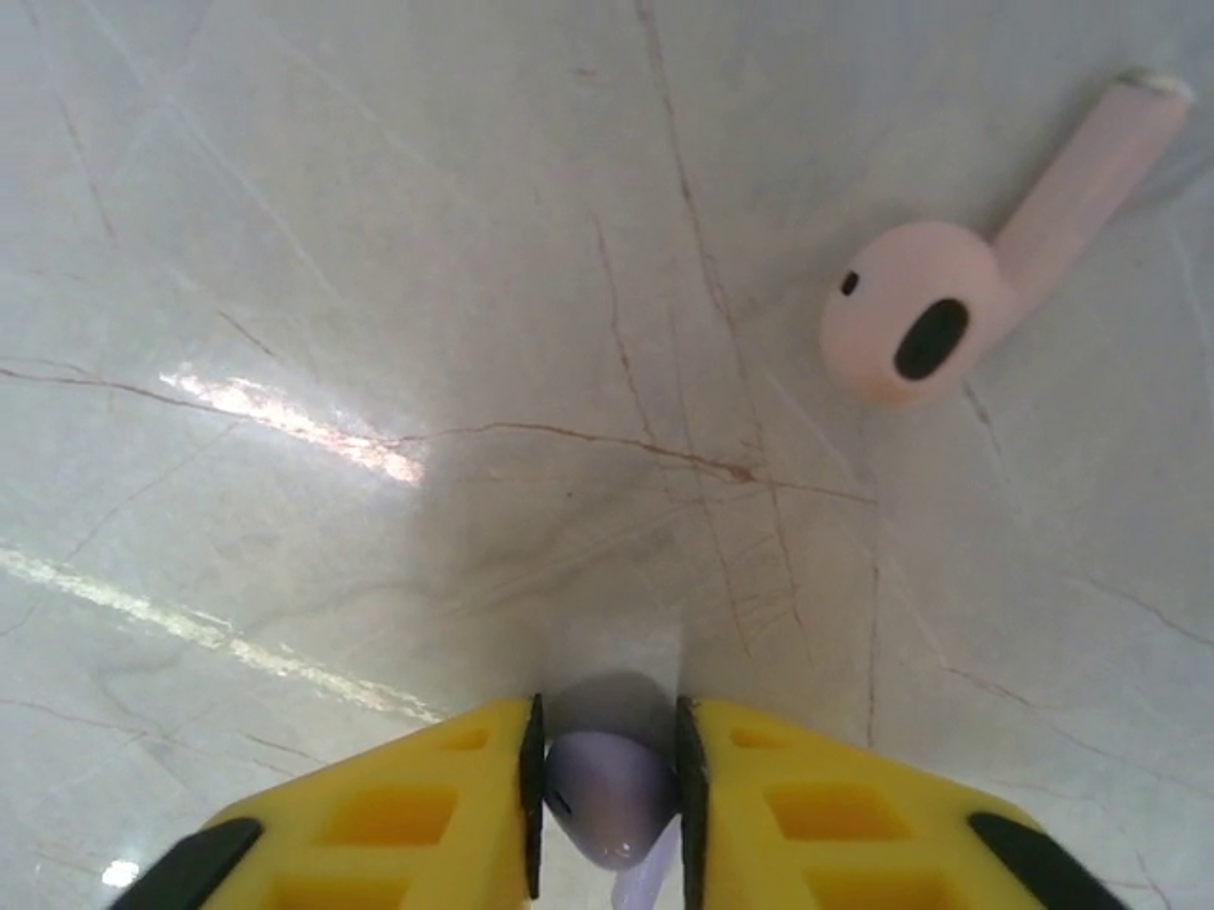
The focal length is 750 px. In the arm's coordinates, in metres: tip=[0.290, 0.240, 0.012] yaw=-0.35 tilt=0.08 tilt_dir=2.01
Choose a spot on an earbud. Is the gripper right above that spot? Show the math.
Earbud: at (930, 294)
Where the gripper would land: (609, 738)
Gap right in the image ~ 0.025 m
Gap up in the image ~ 0.058 m
Image right, in the arm's axes = (cos(yaw), sin(yaw)) = (cos(-0.35), sin(-0.35)) = (0.939, -0.343)
Image up, in the arm's axes = (-sin(yaw), cos(yaw)) = (0.343, 0.939)
Move = gap right * image right + gap up * image up = 0.025 * (0.939, -0.343) + 0.058 * (0.343, 0.939) = (0.043, 0.046) m
Goal = tip + move = (0.290, 0.240) + (0.043, 0.046) = (0.333, 0.286) m
Distance to move = sqrt(0.043**2 + 0.046**2) = 0.063 m
Lined up (within 0.02 m)? 0.063 >= 0.02, so no
